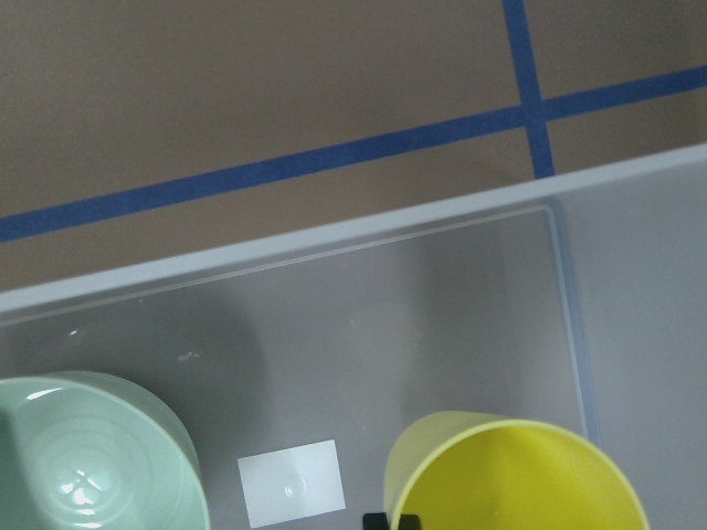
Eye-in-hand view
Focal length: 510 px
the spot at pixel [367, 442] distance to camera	24.3 cm
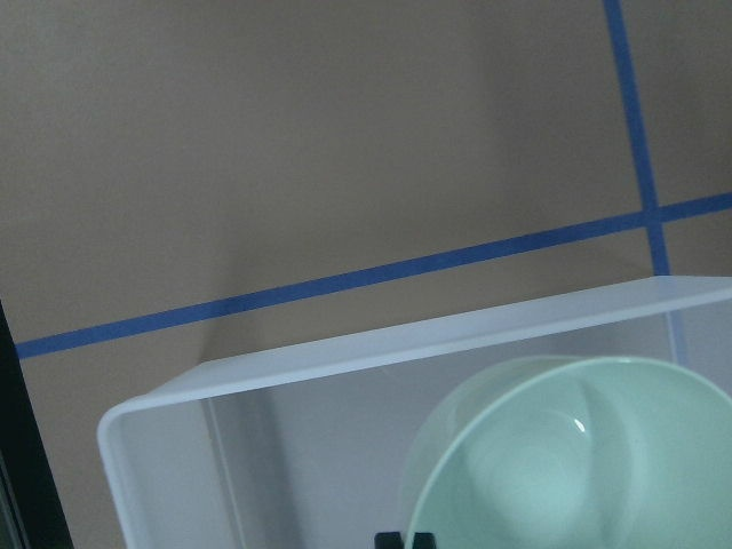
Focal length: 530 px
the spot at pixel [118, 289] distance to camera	27.0 cm
